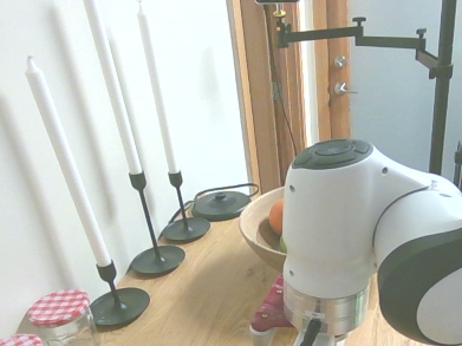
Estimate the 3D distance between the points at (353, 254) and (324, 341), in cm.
9.6
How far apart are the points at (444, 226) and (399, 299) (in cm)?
6.3
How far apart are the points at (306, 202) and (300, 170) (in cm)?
2.7
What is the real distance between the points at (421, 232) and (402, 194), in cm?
6.6
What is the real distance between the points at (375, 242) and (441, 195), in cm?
7.0
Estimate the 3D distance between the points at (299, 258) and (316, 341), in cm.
8.7
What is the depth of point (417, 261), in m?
0.33
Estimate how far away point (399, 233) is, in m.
0.37
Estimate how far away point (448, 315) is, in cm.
32.5
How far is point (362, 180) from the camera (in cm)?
38.0
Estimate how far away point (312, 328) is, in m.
0.44
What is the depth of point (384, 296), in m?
0.35
